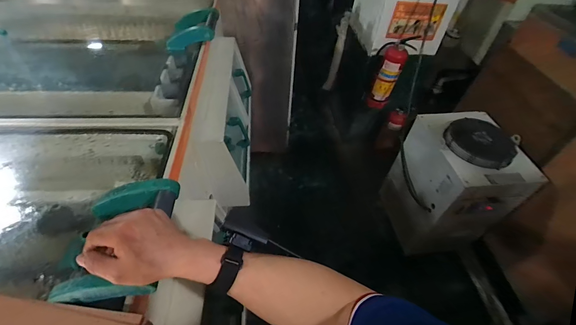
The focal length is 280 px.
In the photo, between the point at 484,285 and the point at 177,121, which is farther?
the point at 484,285

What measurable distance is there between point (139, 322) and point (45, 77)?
2.661 ft

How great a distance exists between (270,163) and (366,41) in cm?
105.7

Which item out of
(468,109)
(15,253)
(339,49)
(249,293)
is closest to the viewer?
(249,293)

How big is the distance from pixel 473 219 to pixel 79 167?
1.635m

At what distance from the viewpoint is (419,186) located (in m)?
1.476

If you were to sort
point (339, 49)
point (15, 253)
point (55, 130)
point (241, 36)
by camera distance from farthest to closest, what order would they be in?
point (339, 49) > point (241, 36) > point (55, 130) > point (15, 253)

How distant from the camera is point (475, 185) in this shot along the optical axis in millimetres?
1174

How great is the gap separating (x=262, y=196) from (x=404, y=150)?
1053 mm

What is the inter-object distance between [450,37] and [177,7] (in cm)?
171.4

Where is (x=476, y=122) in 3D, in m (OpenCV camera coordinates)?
(0.965, -0.202, 1.436)

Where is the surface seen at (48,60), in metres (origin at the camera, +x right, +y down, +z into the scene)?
(-0.722, -0.306, 0.849)

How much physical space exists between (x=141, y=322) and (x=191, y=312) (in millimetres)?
194

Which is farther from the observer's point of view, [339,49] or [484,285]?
[339,49]

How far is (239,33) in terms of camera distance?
1467 millimetres

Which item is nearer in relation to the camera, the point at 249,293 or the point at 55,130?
the point at 249,293

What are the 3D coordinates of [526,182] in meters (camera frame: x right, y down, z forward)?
(0.991, 0.084, 1.171)

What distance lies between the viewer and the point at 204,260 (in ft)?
1.189

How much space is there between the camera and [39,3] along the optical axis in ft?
4.255

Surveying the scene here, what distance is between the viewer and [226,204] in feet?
3.528

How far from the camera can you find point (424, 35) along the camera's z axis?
1656 mm

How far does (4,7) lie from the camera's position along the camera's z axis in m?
1.257

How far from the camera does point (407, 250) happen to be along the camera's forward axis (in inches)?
72.89
